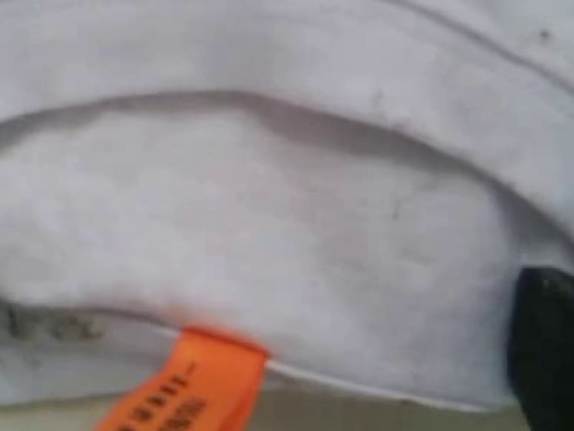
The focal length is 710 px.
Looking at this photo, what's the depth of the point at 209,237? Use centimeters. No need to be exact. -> approximately 12 centimeters
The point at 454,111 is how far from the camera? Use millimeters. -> approximately 112 millimeters
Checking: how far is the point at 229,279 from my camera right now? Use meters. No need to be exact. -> approximately 0.12 meters
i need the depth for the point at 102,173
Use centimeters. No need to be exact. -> approximately 11 centimeters
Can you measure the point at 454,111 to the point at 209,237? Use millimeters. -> approximately 44 millimeters
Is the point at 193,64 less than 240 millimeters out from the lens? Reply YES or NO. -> YES
